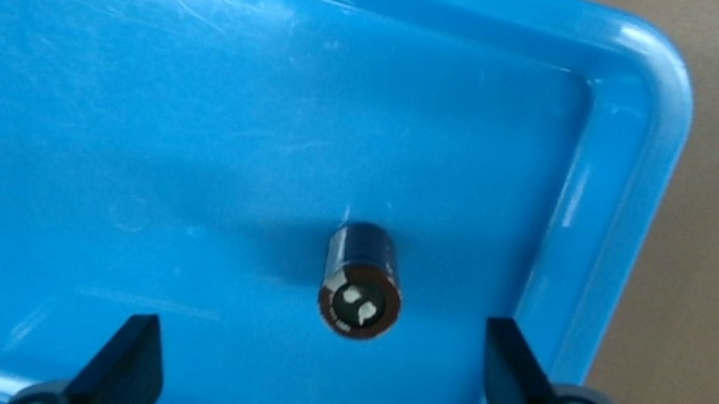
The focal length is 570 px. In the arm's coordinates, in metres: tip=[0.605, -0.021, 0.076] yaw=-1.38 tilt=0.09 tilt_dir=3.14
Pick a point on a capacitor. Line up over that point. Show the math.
Capacitor: at (358, 298)
Spot straight below the gripper: (331, 291)
Offset right in the image ≈ 0.010 m
Offset up in the image ≈ -0.003 m
Image right, in the arm's axes = (cos(yaw), sin(yaw)) = (cos(-1.38), sin(-1.38)) = (0.190, -0.982)
Image up, in the arm's axes = (-sin(yaw), cos(yaw)) = (0.982, 0.190)
Move = offset right × image right + offset up × image up = 0.010 × (0.190, -0.982) + (-0.003) × (0.982, 0.190) = (-0.001, -0.010) m
New position = tip + move = (0.605, -0.021) + (-0.001, -0.010) = (0.604, -0.031) m
Length of the move = √((-0.001)² + (-0.010)²) = 0.010 m
Already lined up (within 0.02 m)? 0.010 < 0.02, so yes
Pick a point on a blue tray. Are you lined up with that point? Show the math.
Blue tray: at (152, 81)
Spot straight below the gripper: (331, 291)
Offset right in the image ≈ -0.074 m
Offset up in the image ≈ 0.072 m
Image right, in the arm's axes = (cos(yaw), sin(yaw)) = (cos(-1.38), sin(-1.38)) = (0.190, -0.982)
Image up, in the arm's axes = (-sin(yaw), cos(yaw)) = (0.982, 0.190)
Move = offset right × image right + offset up × image up = -0.074 × (0.190, -0.982) + 0.072 × (0.982, 0.190) = (0.057, 0.086) m
New position = tip + move = (0.605, -0.021) + (0.057, 0.086) = (0.662, 0.065) m
Length of the move = √(0.057² + 0.086²) = 0.103 m
Lined up (within 0.02 m)? 0.103 ≥ 0.02, so no
